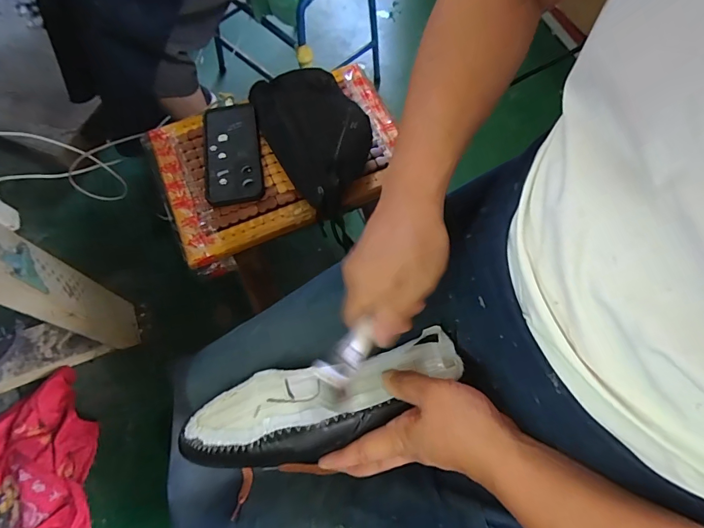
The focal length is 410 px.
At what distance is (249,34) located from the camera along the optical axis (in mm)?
1164

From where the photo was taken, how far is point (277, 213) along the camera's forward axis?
1.845 feet

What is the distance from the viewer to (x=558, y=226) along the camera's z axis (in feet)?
0.805

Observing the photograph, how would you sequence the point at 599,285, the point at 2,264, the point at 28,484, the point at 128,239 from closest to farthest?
the point at 599,285 < the point at 2,264 < the point at 28,484 < the point at 128,239

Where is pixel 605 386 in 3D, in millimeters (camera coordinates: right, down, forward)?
(141, 68, 228)

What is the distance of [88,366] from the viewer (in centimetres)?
92.4

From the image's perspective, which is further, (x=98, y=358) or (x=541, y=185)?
(x=98, y=358)

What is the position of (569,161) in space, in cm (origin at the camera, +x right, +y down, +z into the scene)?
(13.2, -6.2, 24.9)

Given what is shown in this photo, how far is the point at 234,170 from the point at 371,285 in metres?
0.360

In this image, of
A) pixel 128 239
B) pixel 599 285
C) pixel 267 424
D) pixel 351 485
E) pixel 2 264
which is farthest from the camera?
pixel 128 239

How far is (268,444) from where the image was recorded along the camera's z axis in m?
0.329

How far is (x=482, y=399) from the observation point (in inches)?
11.91

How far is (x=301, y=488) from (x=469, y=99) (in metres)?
0.384

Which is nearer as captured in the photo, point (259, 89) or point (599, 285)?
point (599, 285)

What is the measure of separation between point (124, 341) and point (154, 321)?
85 mm

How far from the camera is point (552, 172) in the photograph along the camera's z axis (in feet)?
0.849

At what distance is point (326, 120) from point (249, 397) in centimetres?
36.6

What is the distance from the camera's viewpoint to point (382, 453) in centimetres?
33.0

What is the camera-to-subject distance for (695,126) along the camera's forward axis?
7.45 inches

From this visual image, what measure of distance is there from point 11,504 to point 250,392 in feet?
2.681

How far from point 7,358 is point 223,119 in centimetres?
70.1

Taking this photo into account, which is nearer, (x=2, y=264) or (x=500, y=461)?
(x=500, y=461)

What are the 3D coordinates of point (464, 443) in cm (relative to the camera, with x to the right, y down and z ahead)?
(8.0, 12.8, 29.1)
